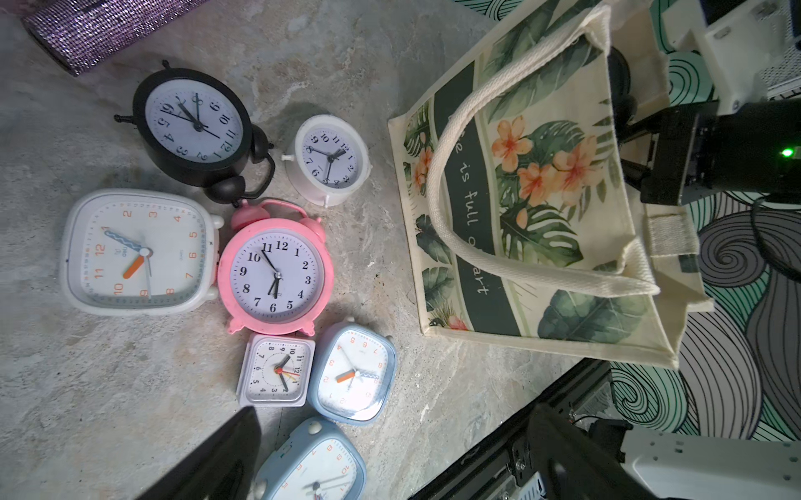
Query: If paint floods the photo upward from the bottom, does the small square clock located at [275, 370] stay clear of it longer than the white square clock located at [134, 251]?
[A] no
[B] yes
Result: A
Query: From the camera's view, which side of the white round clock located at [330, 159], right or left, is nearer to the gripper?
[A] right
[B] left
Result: A
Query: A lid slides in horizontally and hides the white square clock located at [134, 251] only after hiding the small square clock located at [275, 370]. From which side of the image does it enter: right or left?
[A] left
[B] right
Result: B
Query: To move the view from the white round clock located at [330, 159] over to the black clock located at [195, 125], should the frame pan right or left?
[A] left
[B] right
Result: A
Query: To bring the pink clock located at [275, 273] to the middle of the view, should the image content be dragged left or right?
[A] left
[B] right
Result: B
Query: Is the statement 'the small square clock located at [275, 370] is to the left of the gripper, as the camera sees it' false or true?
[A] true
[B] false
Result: A
